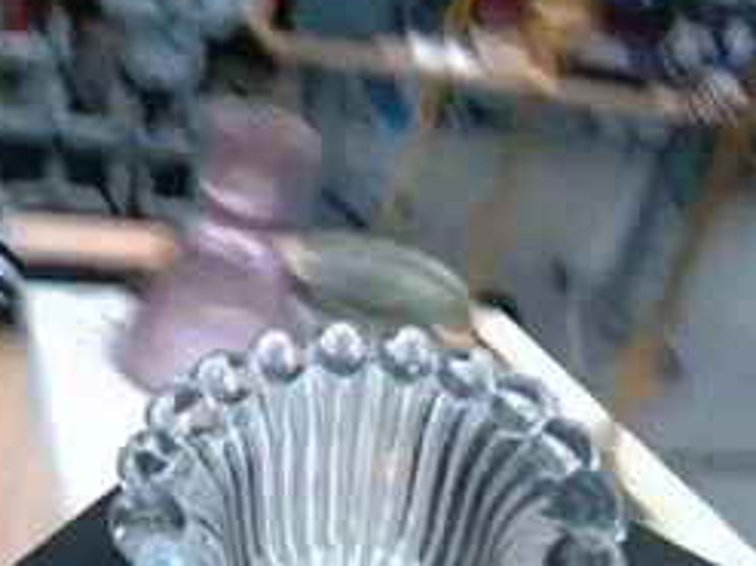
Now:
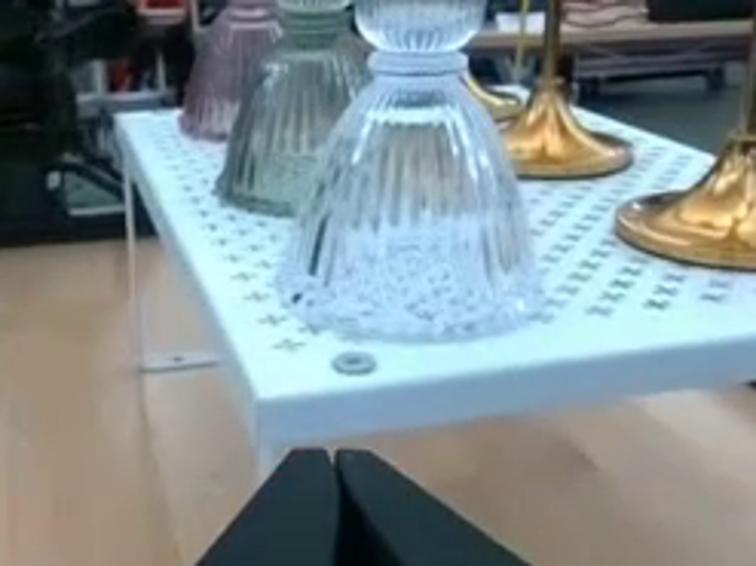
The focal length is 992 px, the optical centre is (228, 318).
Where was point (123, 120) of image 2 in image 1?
[35, 307]
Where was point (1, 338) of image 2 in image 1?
out of view
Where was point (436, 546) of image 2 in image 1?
on the gripper
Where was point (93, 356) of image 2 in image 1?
out of view
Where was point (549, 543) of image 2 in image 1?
out of view
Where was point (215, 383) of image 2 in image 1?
out of view
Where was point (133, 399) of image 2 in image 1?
out of view
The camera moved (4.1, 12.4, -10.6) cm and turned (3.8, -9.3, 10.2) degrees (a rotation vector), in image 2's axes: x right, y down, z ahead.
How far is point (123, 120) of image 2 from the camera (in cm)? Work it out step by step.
Same point in image 1: (35, 307)
Lens distortion: small
Without the rotation = (35, 307) rotated by (-3.8, 9.3, -10.2) degrees = (204, 392)
Disparity in y = 392 - 120 = 272 px
Pixels from centre = 392 - 318 = 74 px
Depth = (focal length * move down - pixels from centre * move ahead) / disparity = (992 * 12.4 - 74 * (-10.6)) / 272 = (12300.8 - (-784.4)) / 272 = 13085.2 / 272 = 48.1 cm
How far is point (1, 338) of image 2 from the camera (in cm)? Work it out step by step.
Same point in image 1: out of view, so can't triangulate
Depth: about 58.5 cm
